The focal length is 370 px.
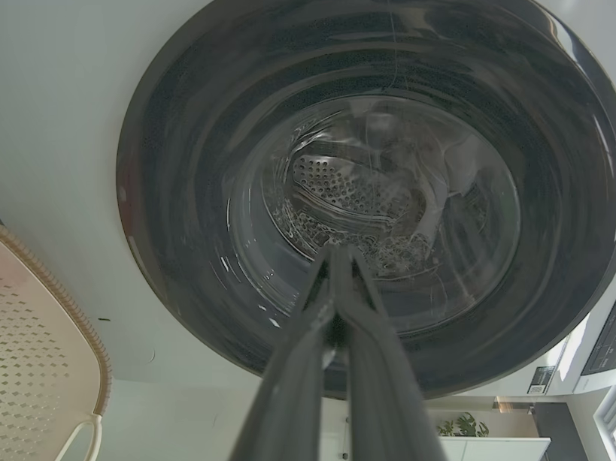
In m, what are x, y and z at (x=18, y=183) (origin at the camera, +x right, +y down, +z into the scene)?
(-0.320, -0.052, 0.420)

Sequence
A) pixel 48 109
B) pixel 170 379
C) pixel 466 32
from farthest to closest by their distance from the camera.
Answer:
pixel 170 379
pixel 48 109
pixel 466 32

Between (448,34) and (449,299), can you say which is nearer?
(448,34)

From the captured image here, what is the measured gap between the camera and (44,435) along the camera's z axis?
432mm

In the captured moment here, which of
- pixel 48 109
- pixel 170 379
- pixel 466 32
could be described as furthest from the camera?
pixel 170 379

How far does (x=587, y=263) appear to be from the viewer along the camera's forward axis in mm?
304

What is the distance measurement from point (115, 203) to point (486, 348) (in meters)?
0.441

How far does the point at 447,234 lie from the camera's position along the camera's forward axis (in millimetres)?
387

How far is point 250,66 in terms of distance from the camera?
30.0cm

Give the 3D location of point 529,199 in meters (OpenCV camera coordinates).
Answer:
(0.199, -0.028, 0.317)

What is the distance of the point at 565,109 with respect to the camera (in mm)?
272

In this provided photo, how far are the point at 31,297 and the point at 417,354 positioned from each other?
438 millimetres

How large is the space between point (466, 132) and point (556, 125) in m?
0.069

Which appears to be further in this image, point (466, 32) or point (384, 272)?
point (384, 272)

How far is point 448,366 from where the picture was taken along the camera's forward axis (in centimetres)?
42.6

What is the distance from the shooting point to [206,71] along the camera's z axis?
0.306 meters

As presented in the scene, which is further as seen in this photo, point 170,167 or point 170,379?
point 170,379

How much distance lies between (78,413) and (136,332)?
114 mm

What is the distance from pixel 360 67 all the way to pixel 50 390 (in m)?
0.508

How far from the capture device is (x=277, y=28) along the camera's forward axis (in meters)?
0.283

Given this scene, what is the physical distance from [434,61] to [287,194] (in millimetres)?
198

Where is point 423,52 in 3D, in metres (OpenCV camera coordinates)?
(0.088, -0.136, 0.278)

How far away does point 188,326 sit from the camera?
435 millimetres
